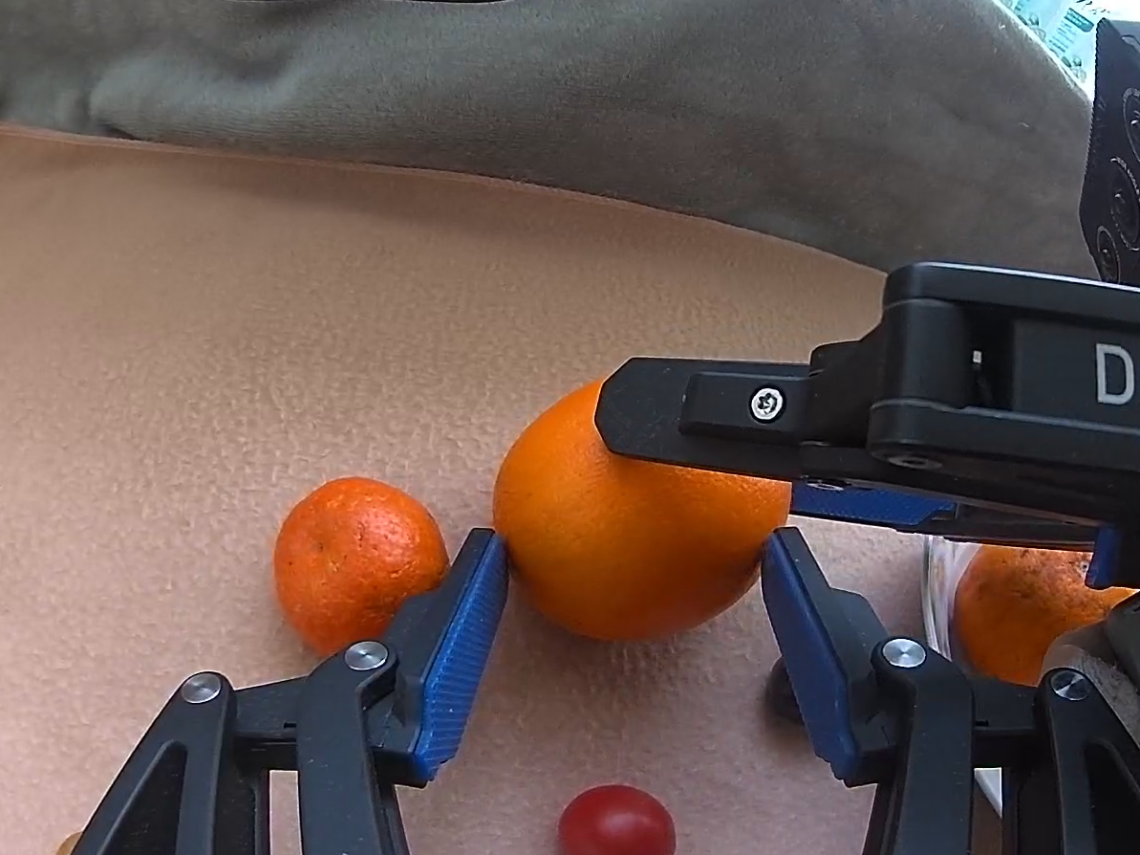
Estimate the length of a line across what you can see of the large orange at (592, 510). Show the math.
True span ≈ 5.9 cm
Endpoints: (502, 462), (744, 592)
Span in the image = √((744 − 502)² + (592 − 462)²) = 275 px
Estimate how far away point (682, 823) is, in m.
0.115
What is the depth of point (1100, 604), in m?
0.132
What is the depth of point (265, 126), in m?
0.180
